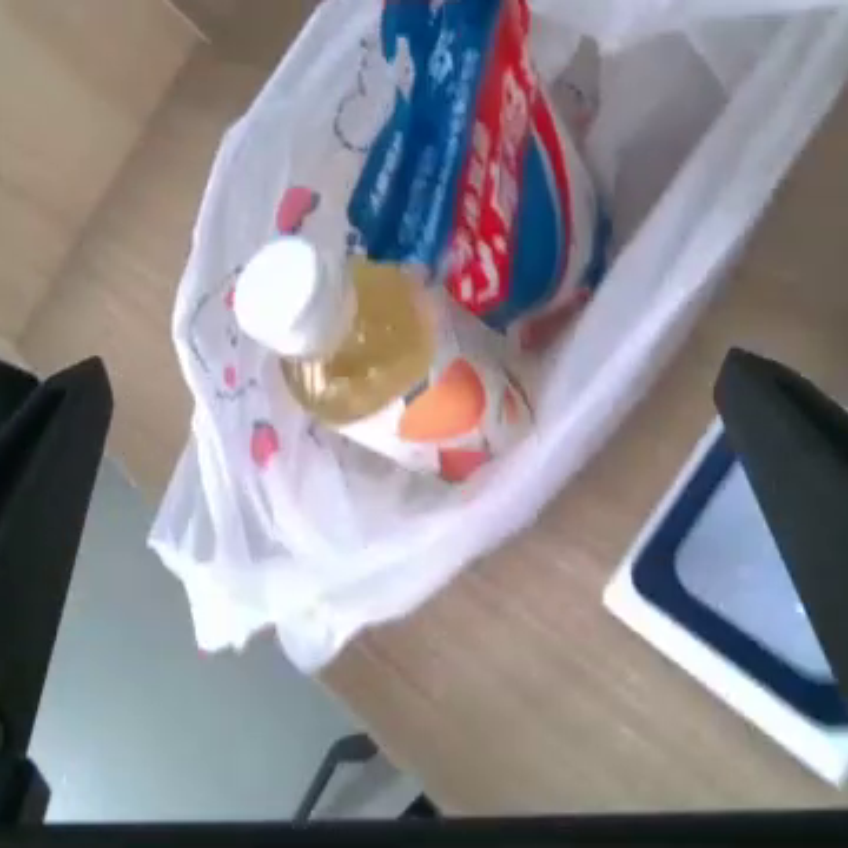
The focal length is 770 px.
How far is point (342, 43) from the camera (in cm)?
31.3
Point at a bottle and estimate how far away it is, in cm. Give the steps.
Pixel: (392, 373)
Edge pixels: (338, 429), (421, 286)
Apparent size = √((421 - 338)² + (429 - 286)²) = 165 px
Actual size ≈ 6.7 cm
Distance from the camera = focal length · actual size / apparent size = 770 · 6.7 / 165 = 31.3 cm
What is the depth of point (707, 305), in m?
0.337
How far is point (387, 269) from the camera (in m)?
0.312
